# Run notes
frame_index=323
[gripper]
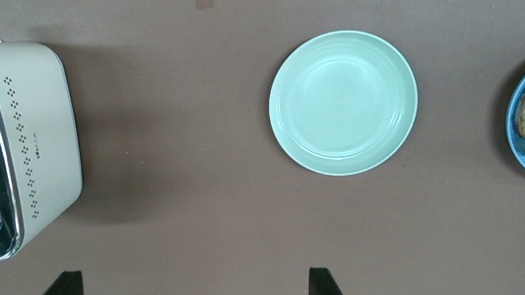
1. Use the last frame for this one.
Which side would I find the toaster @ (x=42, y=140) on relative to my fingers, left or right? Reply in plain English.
Going by the photo, left.
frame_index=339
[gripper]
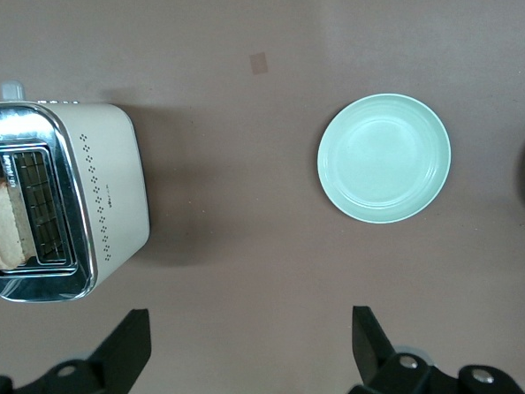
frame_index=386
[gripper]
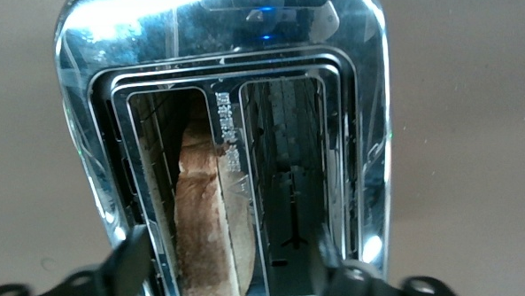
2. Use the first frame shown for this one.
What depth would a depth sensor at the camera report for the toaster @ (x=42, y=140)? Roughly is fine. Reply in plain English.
47 centimetres.
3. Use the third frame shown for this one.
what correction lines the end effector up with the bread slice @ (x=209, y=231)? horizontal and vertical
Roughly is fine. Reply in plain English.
1 centimetre to the left and 1 centimetre up, then it's aligned.
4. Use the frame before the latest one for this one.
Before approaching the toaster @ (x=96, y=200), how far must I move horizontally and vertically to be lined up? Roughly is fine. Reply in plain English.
Slide 21 centimetres to the left and 2 centimetres up.
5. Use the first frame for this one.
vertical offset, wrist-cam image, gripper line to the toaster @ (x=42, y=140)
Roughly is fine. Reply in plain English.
Around 3 centimetres up, I think.
